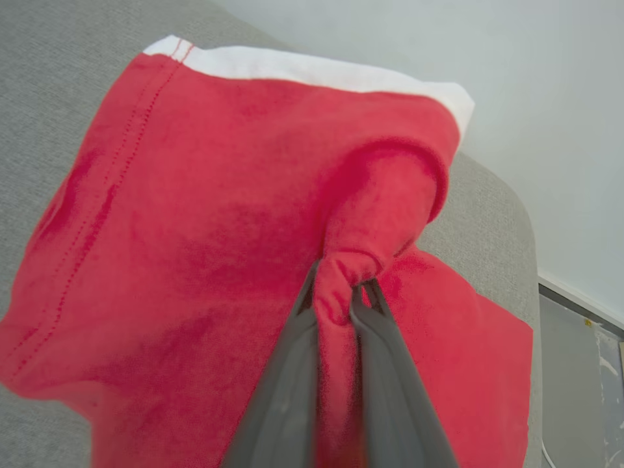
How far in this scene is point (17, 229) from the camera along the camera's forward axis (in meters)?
0.18

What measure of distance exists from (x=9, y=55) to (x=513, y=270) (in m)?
0.43

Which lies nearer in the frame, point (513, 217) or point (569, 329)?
point (513, 217)

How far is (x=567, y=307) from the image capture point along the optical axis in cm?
74.9

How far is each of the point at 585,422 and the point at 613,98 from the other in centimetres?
73.7

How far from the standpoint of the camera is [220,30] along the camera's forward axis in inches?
11.82

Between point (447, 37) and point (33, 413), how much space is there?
0.51 metres

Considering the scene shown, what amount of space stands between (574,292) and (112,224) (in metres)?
0.92

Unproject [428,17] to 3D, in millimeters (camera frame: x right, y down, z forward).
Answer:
(141, -263, 384)

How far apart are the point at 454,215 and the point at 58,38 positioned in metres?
0.34

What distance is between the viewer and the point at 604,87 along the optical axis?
36.3 centimetres

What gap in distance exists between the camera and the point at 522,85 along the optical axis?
0.40 metres

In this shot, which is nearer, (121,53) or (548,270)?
(121,53)

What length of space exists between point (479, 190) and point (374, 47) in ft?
0.80

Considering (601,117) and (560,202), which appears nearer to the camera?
(601,117)

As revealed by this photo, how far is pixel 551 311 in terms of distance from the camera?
760 millimetres

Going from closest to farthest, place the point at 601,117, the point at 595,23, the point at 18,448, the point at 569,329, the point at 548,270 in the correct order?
the point at 18,448, the point at 595,23, the point at 601,117, the point at 548,270, the point at 569,329

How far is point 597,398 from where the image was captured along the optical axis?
681mm

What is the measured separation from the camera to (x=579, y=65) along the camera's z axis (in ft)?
1.17

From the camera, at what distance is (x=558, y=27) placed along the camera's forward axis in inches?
13.37

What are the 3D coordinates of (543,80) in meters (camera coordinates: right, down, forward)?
(0.298, -0.200, 0.386)

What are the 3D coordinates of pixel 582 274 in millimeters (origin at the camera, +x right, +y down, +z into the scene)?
(607, 88, 633)

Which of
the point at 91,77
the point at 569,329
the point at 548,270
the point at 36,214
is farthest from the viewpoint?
the point at 569,329
